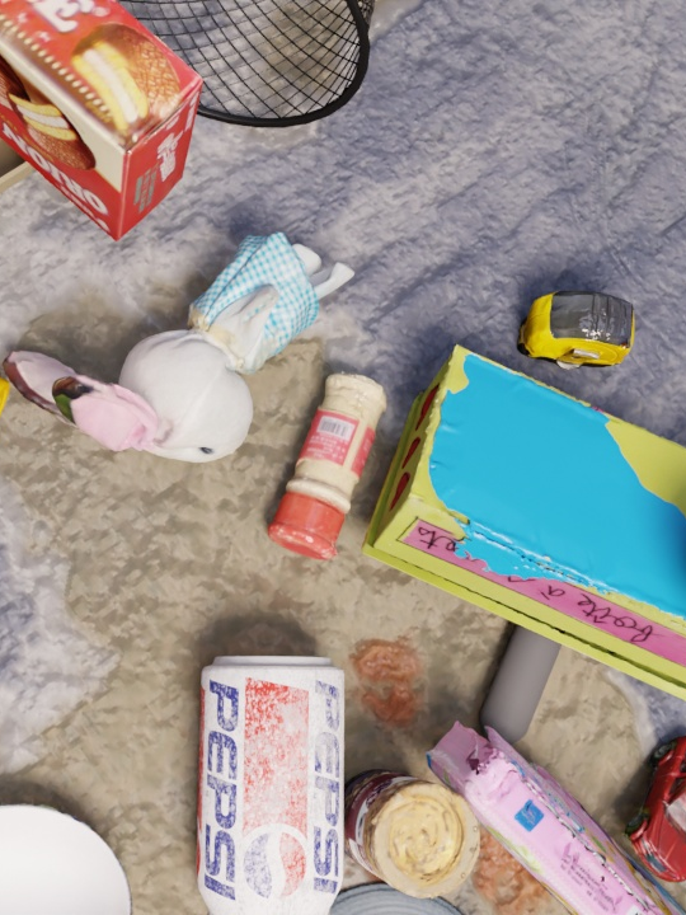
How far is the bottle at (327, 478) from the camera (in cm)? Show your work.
Opposite edges: (360, 374), (298, 554)
Physical size ≈ 11.2 cm
Size in pixels = √((360 - 298)² + (554 - 374)²) = 190 px
Focal length ≈ 1170 px
Distance = focal length × physical size / size in pixels = 1170 × 11.2 / 190 = 69.0 cm
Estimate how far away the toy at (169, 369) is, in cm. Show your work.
Opposite edges: (58, 416), (353, 272)
Physical size ≈ 18.9 cm
Size in pixels = √((353 - 58)² + (416 - 272)²) = 328 px
Distance = focal length × physical size / size in pixels = 1170 × 18.9 / 328 = 67.4 cm
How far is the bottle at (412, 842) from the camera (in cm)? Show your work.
Opposite edges: (344, 833), (479, 833)
Physical size ≈ 7.2 cm
Size in pixels = 479 - 344 = 135 px
Distance = focal length × physical size / size in pixels = 1170 × 7.2 / 135 = 62.4 cm
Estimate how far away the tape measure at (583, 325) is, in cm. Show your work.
Opposite edges: (519, 329), (634, 329)
Physical size ≈ 7.1 cm
Size in pixels = 634 - 519 = 115 px
Distance = focal length × physical size / size in pixels = 1170 × 7.1 / 115 = 72.2 cm
